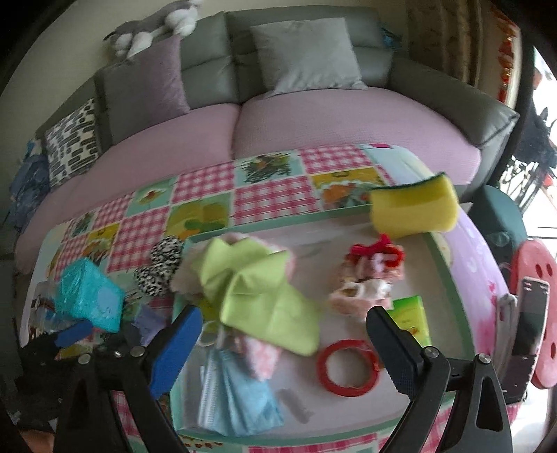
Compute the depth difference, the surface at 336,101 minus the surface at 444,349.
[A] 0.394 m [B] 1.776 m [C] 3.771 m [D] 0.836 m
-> [A] 0.394 m
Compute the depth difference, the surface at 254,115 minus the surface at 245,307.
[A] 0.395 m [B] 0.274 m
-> [A] 0.395 m
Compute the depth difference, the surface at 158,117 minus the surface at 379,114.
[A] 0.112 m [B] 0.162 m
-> [B] 0.162 m
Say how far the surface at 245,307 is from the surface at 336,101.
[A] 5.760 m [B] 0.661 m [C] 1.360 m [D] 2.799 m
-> [B] 0.661 m
